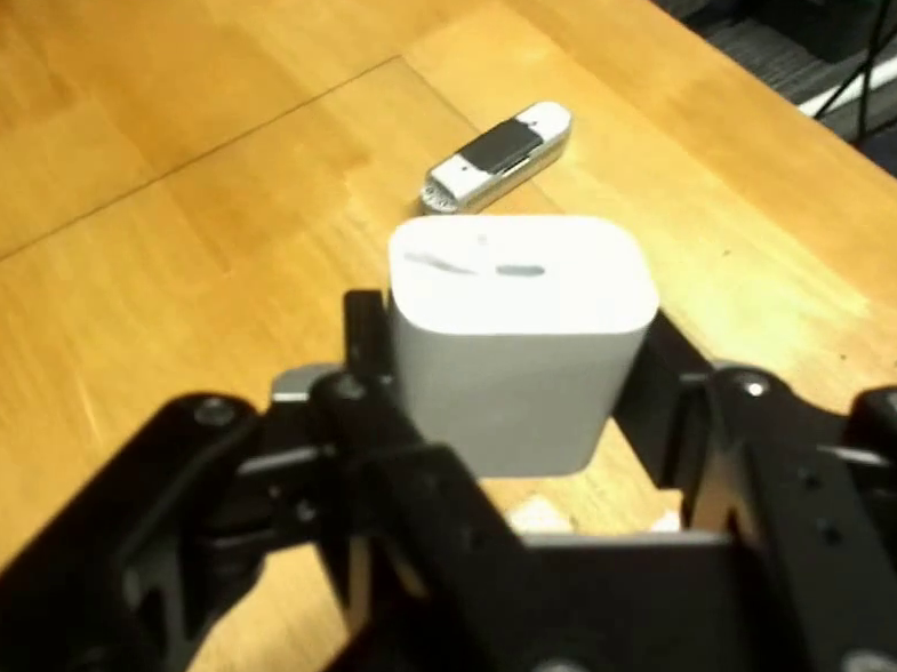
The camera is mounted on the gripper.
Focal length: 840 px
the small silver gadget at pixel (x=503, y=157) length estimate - 9 centimeters.
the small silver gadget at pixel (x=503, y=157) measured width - 3 centimeters.
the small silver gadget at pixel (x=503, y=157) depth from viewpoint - 40 centimeters.
